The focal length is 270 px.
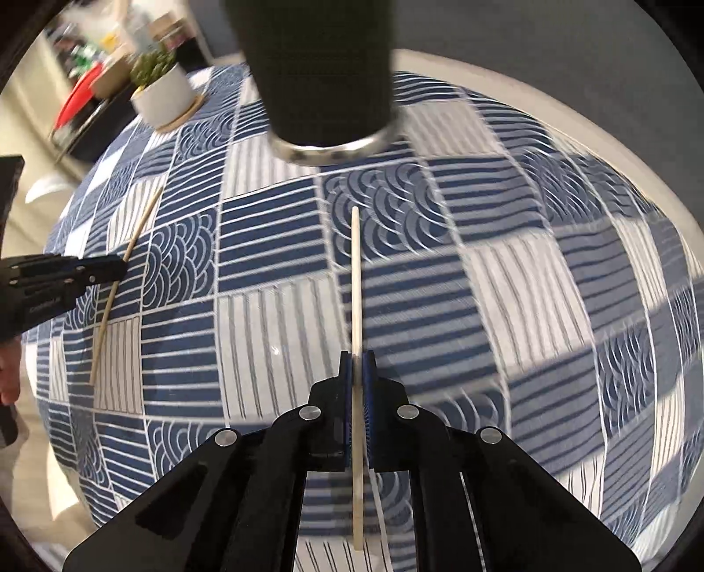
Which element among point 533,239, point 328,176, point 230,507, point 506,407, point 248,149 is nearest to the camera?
point 230,507

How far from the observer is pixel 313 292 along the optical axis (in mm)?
134

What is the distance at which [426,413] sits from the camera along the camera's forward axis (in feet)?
0.256

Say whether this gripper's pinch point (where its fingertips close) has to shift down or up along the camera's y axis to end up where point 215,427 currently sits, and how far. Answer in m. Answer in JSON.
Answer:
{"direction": "down", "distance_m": 0.033}

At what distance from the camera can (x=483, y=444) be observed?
0.062 metres

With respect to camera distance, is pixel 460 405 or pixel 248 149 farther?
pixel 248 149

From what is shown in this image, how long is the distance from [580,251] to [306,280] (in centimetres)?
17.0

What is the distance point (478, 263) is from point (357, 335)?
0.073m

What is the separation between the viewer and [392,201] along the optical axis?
0.485 ft

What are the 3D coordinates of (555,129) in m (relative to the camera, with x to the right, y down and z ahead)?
(0.192, -0.155, 0.162)

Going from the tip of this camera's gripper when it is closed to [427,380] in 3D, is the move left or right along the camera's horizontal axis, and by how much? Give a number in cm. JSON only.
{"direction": "right", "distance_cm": 3.3}

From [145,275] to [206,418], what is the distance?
0.366 feet

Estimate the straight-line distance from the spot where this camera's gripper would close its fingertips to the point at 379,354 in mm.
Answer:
17

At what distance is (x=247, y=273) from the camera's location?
14.2 centimetres

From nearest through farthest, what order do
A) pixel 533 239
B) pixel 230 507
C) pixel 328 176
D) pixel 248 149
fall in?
pixel 230 507 < pixel 533 239 < pixel 328 176 < pixel 248 149

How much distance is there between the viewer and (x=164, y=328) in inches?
5.37

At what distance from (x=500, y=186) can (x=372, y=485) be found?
7.21 inches

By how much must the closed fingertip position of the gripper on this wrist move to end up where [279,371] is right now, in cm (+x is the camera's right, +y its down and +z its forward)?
(-3.5, 0.0, -0.7)

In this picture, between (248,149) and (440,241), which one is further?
(248,149)

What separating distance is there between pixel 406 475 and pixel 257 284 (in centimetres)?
12.2

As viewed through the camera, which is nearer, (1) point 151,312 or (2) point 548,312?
(2) point 548,312

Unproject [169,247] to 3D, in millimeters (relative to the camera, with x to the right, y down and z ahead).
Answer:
(-127, -33, 157)

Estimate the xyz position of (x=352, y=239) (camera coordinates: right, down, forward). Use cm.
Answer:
(0.1, -2.9, 14.2)

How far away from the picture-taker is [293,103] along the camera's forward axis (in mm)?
129

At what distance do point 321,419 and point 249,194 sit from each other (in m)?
0.147

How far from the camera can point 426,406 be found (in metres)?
0.110

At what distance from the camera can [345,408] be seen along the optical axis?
81mm
